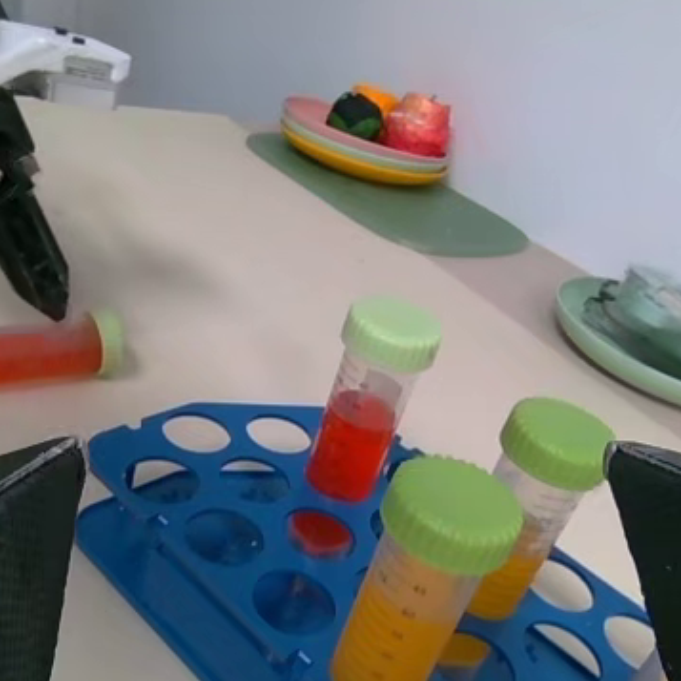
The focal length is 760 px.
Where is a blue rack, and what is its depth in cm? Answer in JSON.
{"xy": [193, 544], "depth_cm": 26.7}
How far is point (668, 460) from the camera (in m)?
0.089
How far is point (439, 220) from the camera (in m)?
0.773
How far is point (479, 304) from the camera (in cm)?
61.9
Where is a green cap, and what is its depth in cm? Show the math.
Position in the image: (447, 510)
Edge pixels: (392, 485), (511, 544)
Size in the image = sqrt((511 - 392)^2 + (544 - 485)^2) = 133 px
Real size: about 3.1 cm
Distance from the camera = focal length * real size / size in the image = 760 * 3.1 / 133 = 17.7 cm
